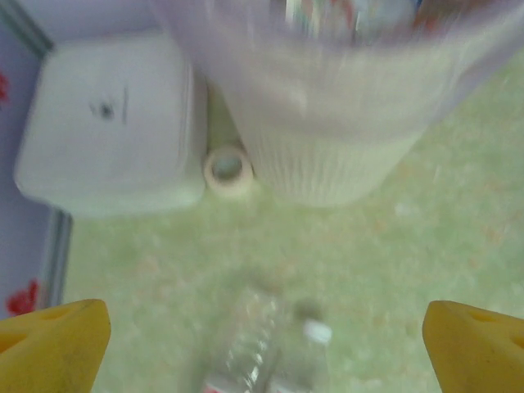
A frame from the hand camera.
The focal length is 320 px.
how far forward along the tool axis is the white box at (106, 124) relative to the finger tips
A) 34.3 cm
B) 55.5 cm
A)
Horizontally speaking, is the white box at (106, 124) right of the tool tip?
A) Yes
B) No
B)
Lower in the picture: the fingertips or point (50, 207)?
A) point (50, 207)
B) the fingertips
B)
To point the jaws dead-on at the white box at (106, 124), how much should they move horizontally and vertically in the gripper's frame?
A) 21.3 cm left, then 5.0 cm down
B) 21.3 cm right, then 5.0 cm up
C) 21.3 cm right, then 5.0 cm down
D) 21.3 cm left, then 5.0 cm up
A)
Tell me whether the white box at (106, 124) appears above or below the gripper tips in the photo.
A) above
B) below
A)
